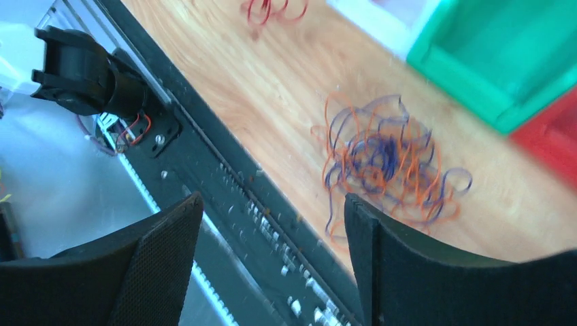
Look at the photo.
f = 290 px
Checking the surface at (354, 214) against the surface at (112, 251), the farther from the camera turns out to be the surface at (354, 214).
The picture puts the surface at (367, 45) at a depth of 34.7 centimeters.
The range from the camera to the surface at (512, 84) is 29.1 centimeters.
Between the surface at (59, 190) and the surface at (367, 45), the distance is 55.3 centimeters.
